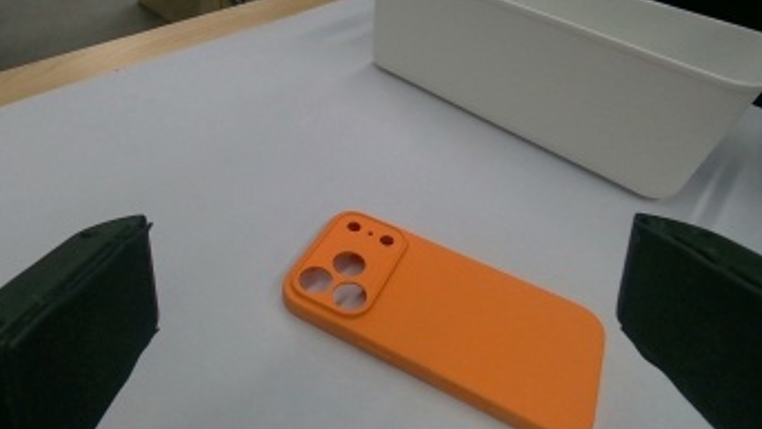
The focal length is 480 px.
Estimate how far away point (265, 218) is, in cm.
28.9
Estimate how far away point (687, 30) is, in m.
0.33
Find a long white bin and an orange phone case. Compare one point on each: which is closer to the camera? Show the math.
Long white bin: at (620, 78), depth ≈ 29.4 cm
Orange phone case: at (483, 334), depth ≈ 22.7 cm
Comparison: 22.7 < 29.4
Closer to the camera: orange phone case
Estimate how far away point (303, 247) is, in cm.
27.4
